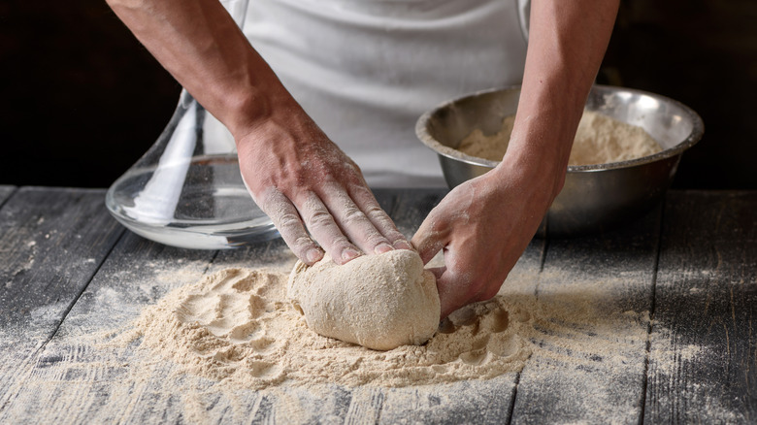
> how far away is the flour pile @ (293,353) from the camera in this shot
126.6 centimeters.
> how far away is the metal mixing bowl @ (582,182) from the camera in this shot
140.5 centimeters.
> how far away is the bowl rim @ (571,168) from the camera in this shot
138.9 centimeters.
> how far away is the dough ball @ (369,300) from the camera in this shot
124.3 centimeters.
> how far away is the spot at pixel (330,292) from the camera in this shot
125.7 centimeters.
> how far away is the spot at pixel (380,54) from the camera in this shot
167.8 centimeters.
